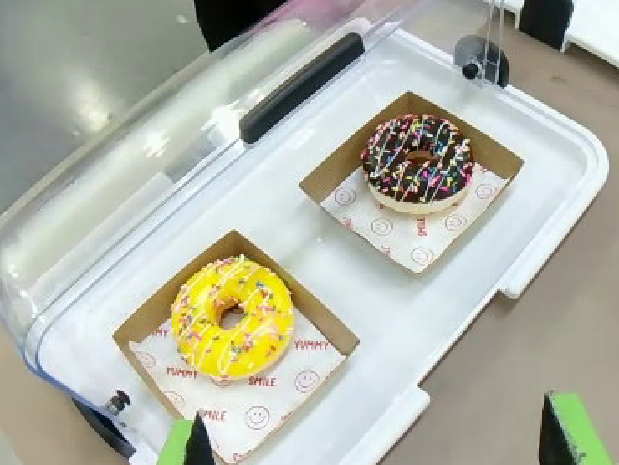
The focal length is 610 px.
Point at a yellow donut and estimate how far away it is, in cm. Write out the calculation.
Position in the image: (219, 352)
Edges: (177, 346), (288, 291)
Size in pixels = sqrt((288 - 177)^2 + (346 - 291)^2) = 124 px
True size: about 9.2 cm
Depth = focal length * true size / size in pixels = 610 * 9.2 / 124 = 45.3 cm
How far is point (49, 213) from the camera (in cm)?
31.6
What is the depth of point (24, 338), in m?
0.29
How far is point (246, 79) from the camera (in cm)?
34.4
